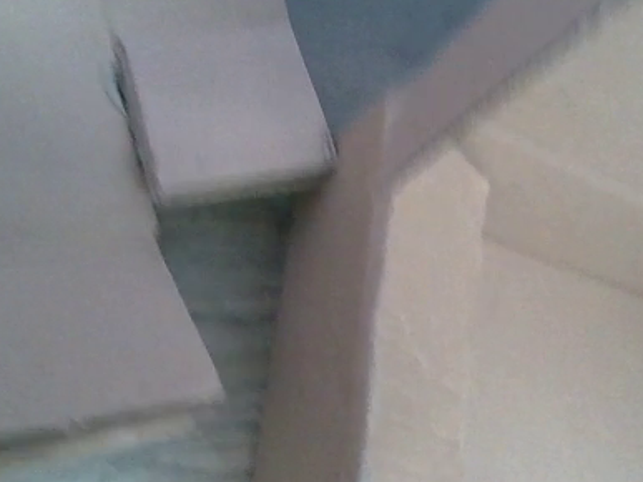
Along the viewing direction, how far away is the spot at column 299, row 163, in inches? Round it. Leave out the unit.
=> 8
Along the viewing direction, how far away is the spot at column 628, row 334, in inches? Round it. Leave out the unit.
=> 12
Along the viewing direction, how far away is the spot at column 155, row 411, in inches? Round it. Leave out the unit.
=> 6
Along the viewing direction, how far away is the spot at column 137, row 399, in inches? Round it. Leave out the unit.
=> 6
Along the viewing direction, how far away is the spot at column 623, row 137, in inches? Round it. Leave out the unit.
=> 8
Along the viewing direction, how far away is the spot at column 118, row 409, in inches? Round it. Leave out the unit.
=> 6
